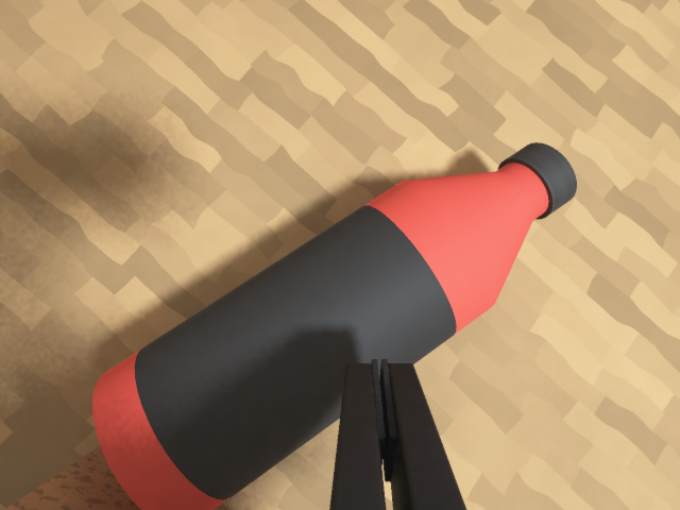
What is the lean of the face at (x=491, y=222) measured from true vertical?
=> 64 deg
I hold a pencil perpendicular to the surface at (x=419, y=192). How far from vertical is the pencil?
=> 44 deg
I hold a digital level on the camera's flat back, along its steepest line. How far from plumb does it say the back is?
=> 81 deg
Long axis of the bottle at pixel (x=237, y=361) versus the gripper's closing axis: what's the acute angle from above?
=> 34 deg
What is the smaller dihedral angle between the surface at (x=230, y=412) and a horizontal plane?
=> 8 deg
